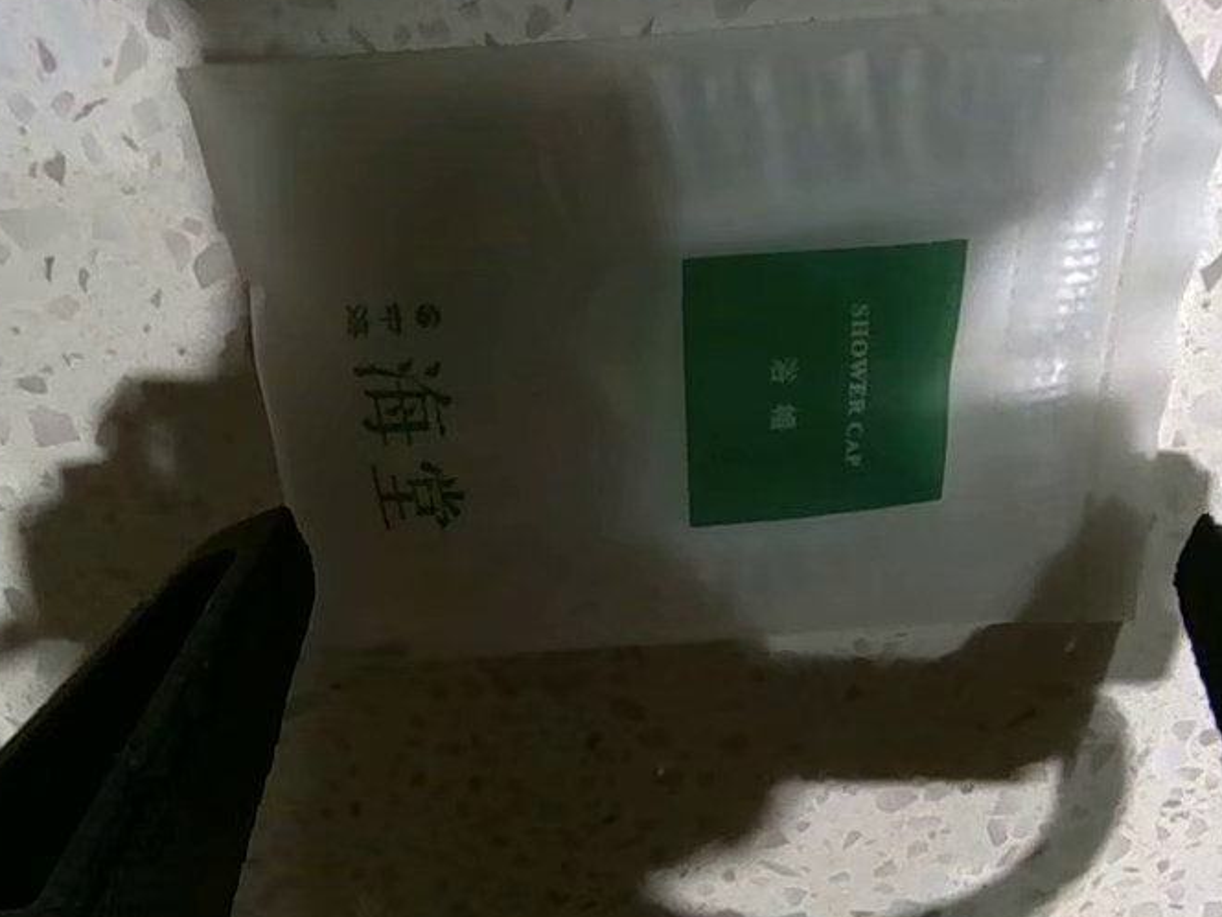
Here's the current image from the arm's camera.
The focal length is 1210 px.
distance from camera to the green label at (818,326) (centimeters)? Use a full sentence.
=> The z-distance from the camera to the green label at (818,326) is 12.6 centimeters.
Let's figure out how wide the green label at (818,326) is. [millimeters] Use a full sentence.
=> To grasp the green label at (818,326), the gripper must open about 29 millimeters.
